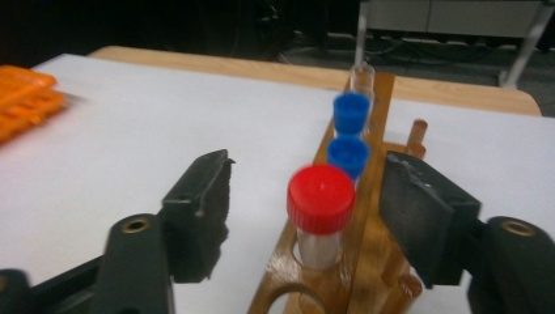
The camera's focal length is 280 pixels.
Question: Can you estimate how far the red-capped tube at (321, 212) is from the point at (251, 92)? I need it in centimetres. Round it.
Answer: about 33 centimetres

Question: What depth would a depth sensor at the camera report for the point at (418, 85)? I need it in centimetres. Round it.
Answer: about 41 centimetres

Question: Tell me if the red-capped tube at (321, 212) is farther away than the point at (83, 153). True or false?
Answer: false

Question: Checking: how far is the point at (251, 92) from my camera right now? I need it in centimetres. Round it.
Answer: about 40 centimetres

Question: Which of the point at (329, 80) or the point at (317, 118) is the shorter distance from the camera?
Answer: the point at (317, 118)

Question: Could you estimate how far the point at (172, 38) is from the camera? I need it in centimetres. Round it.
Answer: about 153 centimetres

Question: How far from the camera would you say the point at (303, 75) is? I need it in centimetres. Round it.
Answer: about 46 centimetres

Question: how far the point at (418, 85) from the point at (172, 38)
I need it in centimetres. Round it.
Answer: about 147 centimetres

